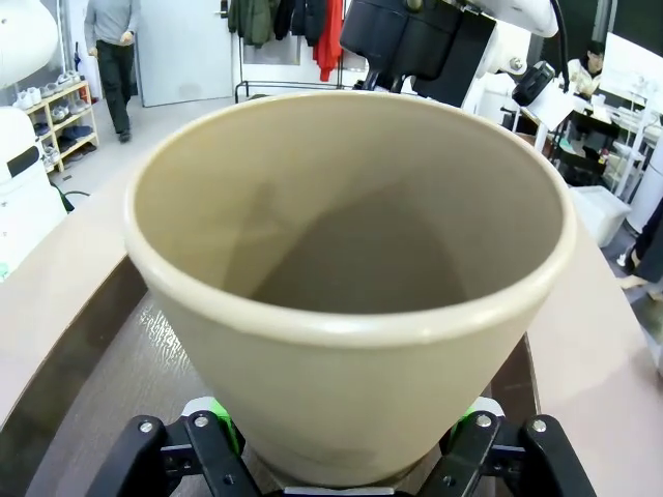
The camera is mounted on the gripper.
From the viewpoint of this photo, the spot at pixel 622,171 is 2112 mm away.
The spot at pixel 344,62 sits 3303 mm from the camera.
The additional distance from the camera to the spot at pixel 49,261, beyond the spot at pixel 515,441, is 196 mm.
